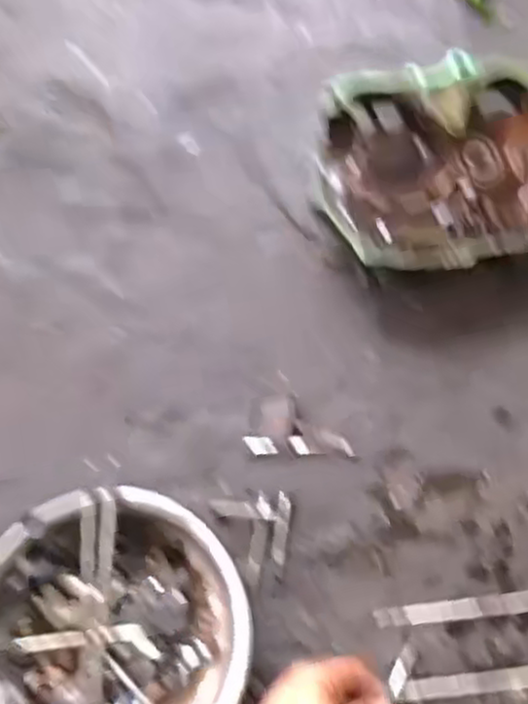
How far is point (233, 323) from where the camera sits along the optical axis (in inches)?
25.70

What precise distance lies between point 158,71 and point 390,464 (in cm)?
43.7

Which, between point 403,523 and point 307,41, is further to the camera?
point 307,41

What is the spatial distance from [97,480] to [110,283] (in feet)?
0.570

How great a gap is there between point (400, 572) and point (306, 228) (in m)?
0.304

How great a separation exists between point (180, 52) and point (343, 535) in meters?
0.483

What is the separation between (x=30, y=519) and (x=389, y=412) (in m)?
0.290

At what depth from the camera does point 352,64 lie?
0.680m

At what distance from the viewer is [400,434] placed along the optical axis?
1.976ft

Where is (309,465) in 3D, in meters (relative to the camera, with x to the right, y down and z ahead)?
(0.040, 0.093, 0.612)

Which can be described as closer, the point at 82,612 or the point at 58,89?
the point at 82,612

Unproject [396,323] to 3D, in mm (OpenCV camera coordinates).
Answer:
(114, -25, 612)

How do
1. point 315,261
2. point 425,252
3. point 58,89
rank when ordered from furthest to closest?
point 58,89
point 315,261
point 425,252

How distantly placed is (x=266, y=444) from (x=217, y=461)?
45 mm

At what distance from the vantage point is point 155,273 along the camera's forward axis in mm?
672

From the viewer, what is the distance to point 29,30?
29.45 inches

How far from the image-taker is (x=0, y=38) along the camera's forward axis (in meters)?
0.750

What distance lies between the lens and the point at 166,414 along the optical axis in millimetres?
636

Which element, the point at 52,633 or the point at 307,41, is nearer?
the point at 52,633

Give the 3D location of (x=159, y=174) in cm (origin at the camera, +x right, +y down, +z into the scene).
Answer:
(-9.4, -16.6, 69.1)

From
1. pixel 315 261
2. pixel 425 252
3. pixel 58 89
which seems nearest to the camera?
pixel 425 252

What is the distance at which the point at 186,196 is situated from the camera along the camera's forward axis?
0.683 m

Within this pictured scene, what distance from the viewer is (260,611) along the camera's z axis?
589 mm
